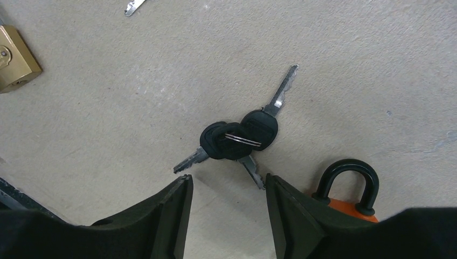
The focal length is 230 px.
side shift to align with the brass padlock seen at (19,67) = 13.5 cm left.
